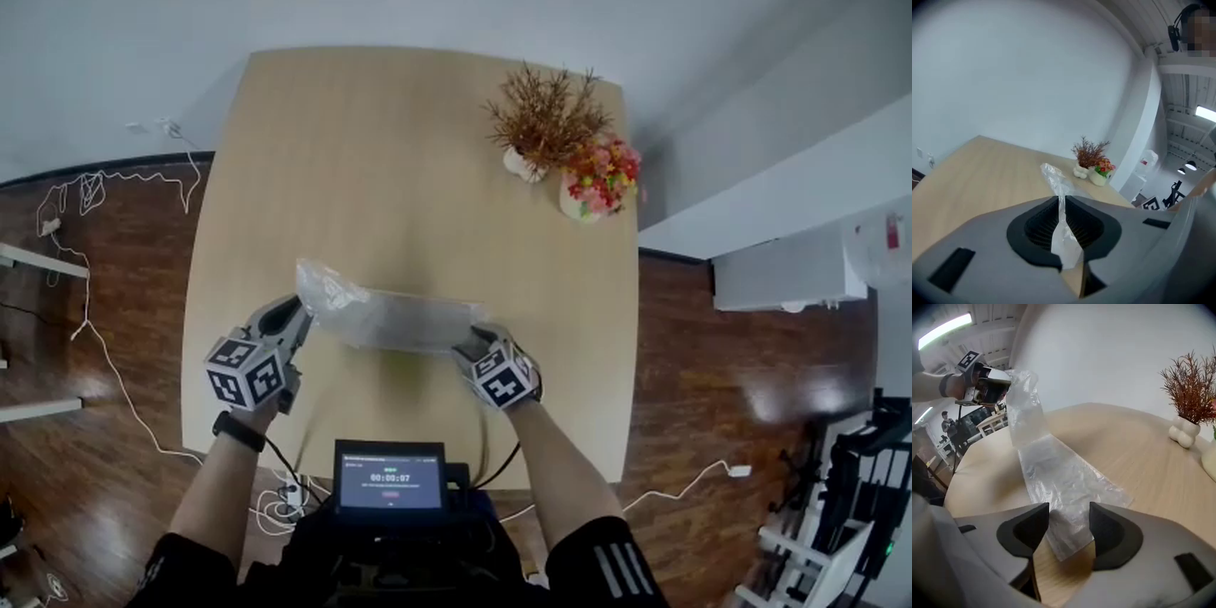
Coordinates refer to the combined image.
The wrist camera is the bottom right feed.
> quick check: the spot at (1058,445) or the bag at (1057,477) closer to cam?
The bag at (1057,477) is nearer.
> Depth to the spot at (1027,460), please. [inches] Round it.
8 inches from the camera.
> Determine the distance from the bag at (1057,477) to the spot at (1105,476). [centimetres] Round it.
They're about 8 centimetres apart.
